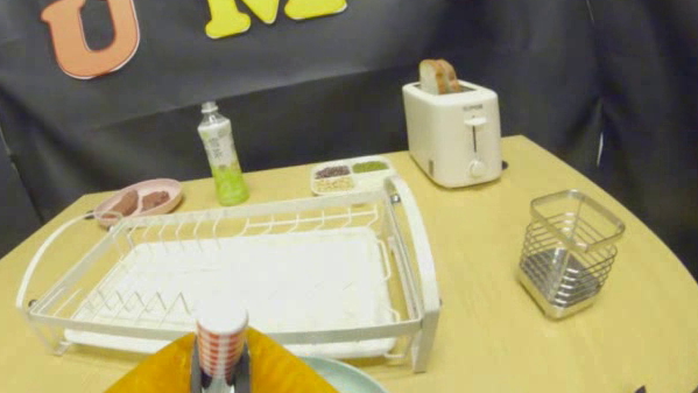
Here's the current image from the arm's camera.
Distance from camera to the spot at pixel 277,386: does it exceed 4 cm? Answer in JSON.
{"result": true}
whether the spot at pixel 35,237 is farther from the viewer than the rack at 234,278
Answer in JSON.
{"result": true}
In this picture, how far from the camera is the spot at pixel 104,85? Answer in cm. Answer in JSON.
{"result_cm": 78.4}
